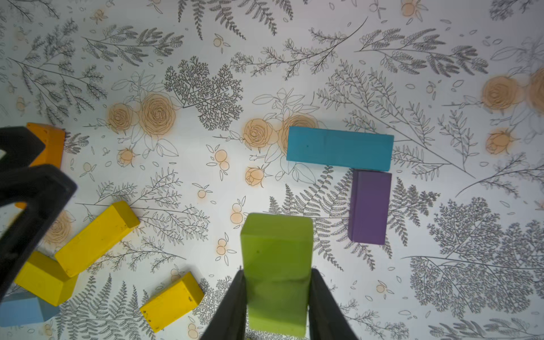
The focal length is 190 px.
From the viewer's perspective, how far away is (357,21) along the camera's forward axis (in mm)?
171

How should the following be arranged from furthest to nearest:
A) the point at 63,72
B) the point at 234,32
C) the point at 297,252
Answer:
1. the point at 63,72
2. the point at 234,32
3. the point at 297,252

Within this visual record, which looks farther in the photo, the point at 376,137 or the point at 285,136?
the point at 285,136

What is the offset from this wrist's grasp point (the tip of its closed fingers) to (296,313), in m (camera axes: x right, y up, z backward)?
(0.010, -0.012, 0.005)

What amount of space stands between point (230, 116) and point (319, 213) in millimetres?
124

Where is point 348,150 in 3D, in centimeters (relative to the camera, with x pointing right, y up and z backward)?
(6.4, 1.7, -16.5)

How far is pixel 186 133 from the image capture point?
19.4 cm

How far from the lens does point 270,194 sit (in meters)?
0.189

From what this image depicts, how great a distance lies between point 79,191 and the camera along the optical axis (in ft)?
0.690

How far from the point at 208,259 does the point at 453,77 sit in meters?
0.281

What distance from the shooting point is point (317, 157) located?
0.553 feet

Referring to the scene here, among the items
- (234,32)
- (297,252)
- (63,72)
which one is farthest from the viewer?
(63,72)

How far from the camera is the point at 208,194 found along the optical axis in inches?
7.71

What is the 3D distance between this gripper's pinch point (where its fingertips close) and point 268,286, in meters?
0.009

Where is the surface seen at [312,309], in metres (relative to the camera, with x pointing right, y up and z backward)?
(0.016, -0.054, -0.080)

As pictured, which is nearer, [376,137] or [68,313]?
[376,137]

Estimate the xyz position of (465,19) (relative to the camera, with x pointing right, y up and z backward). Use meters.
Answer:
(0.163, 0.122, -0.163)

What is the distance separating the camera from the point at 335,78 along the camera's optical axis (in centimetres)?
17.6

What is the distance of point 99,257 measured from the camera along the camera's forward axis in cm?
20.3

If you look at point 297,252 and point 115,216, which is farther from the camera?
point 115,216

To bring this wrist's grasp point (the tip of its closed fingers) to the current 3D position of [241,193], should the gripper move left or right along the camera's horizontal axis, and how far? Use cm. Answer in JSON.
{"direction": "left", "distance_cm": 3.3}

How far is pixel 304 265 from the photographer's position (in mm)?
82

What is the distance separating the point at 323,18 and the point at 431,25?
0.094 metres

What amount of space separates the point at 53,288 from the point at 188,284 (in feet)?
0.494

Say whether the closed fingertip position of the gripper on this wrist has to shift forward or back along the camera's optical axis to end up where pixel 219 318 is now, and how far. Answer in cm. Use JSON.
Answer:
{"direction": "back", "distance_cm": 3.0}

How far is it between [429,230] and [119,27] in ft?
1.168

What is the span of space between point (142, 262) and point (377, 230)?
0.243m
